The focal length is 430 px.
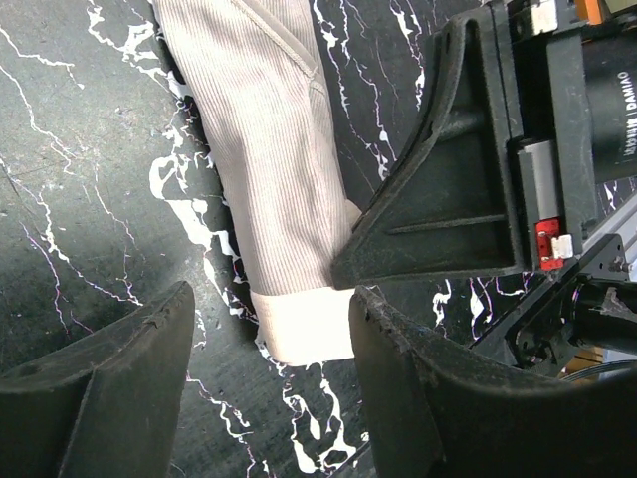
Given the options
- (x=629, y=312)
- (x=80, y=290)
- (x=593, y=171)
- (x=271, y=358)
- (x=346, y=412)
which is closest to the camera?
(x=593, y=171)

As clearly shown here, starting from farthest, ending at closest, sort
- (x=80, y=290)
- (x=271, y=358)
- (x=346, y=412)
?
(x=346, y=412), (x=271, y=358), (x=80, y=290)

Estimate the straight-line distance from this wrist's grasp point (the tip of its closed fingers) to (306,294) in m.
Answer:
0.060

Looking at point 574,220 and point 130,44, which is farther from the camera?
point 130,44

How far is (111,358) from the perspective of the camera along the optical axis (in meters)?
0.079

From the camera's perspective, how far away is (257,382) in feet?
0.781

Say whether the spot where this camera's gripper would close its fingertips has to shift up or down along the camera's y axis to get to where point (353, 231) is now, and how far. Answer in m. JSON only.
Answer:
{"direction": "up", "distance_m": 0.023}

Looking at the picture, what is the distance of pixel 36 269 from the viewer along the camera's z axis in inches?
6.87

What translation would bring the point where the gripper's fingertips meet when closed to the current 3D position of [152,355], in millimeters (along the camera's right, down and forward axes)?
(-21, 7, -53)

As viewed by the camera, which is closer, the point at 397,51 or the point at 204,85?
the point at 204,85

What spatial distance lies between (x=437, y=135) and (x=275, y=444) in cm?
18.9

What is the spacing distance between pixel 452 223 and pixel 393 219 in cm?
2.4

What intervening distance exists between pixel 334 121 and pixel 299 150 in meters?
0.072

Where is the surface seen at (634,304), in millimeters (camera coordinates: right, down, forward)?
(257, 53, 374)

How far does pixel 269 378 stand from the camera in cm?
24.2

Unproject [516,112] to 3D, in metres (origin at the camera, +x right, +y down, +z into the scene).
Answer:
(0.071, -0.046, 0.162)

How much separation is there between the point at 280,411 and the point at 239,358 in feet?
0.144

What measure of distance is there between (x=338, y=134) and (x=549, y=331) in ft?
0.903

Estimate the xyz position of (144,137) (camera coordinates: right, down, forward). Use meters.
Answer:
(-0.084, -0.049, 0.200)

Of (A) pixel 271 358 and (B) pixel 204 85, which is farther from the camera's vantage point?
(A) pixel 271 358

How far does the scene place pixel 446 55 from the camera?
16.5 centimetres

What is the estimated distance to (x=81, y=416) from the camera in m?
0.060

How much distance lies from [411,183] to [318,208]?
0.146 feet

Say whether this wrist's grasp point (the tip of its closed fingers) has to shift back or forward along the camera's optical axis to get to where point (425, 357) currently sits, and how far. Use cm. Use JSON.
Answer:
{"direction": "back", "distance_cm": 6.2}

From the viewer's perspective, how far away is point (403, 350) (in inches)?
3.57

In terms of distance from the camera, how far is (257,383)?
0.238 metres

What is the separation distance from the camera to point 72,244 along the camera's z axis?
182 millimetres
